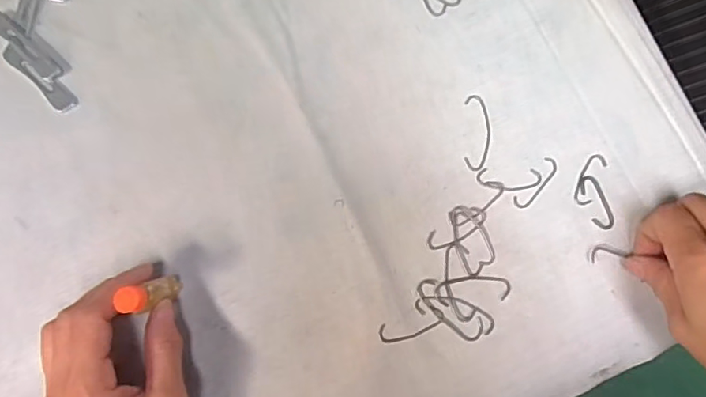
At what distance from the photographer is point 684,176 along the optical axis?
339 millimetres

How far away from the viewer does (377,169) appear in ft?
1.11

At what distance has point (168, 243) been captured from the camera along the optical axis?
330mm

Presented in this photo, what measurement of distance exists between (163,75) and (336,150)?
0.402 feet

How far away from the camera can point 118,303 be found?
0.27m

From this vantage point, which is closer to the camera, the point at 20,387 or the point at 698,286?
the point at 698,286

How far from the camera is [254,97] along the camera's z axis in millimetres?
344

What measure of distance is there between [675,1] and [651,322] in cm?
27.4

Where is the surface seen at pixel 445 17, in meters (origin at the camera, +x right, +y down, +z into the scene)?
(0.061, -0.119, 0.351)

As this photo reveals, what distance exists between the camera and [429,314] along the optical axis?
1.073ft

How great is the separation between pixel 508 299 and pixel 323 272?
0.12 m

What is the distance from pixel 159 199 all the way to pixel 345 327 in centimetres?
14.2

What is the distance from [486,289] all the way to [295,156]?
0.15 meters

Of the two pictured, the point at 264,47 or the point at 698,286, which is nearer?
the point at 698,286

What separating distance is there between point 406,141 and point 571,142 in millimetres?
107

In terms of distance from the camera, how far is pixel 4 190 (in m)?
0.34

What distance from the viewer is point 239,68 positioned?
13.59 inches

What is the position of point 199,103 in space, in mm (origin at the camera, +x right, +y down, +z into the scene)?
(-99, -61, 343)

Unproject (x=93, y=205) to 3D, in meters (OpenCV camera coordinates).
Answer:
(-0.165, 0.004, 0.336)

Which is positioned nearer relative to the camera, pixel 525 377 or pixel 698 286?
pixel 698 286

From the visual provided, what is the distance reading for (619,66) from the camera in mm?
347
